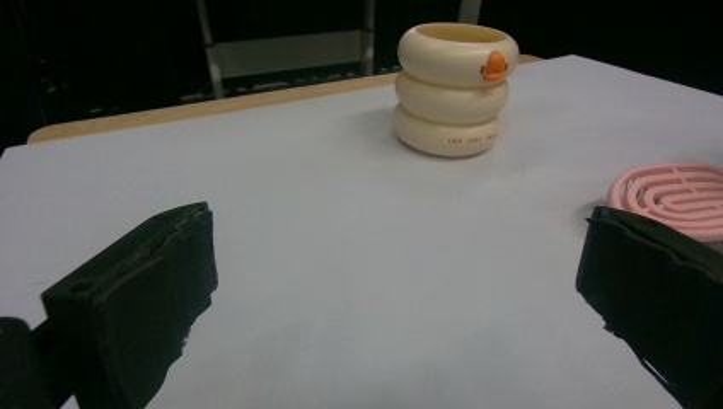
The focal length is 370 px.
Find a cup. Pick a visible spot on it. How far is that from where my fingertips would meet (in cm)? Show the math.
Where the fingertips would meet: at (393, 229), depth ≈ 11.4 cm
Cup: at (457, 91), depth ≈ 30.1 cm
Forward = object depth - fingertip depth = 30.1 - 11.4 = 18.7 cm
Right of the fingertips ≈ 6.9 cm
Down from the fingertips ≈ -10.0 cm
Straight-line distance = sqrt(forward^2 + right^2 + down^2) = sqrt(18.7^2 + 6.9^2 + (-10.0)^2) = 22.3 cm
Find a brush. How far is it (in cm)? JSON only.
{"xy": [674, 193], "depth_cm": 24.9}
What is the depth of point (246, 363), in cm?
17.5
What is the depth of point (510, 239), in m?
0.252
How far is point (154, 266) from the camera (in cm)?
6.6
